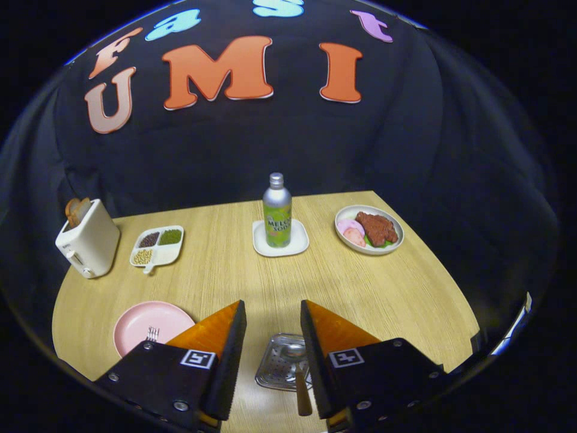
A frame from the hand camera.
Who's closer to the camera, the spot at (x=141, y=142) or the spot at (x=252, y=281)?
the spot at (x=252, y=281)
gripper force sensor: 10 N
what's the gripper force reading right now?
the gripper force sensor reads 10 N.
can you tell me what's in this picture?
a two-fingered gripper reaches over a wooden table set with a toaster, a divided dish, a pink plate, a bottle on a white dish, a bowl of food and a clear container, with colorful letters on a dark cloth behind.
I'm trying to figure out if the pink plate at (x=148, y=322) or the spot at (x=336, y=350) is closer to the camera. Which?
the spot at (x=336, y=350)
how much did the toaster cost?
i can't tell its price from a photo.
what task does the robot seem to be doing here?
handling food and tableware on a table
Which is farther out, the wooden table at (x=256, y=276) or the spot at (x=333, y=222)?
the spot at (x=333, y=222)
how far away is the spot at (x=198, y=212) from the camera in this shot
0.615 m
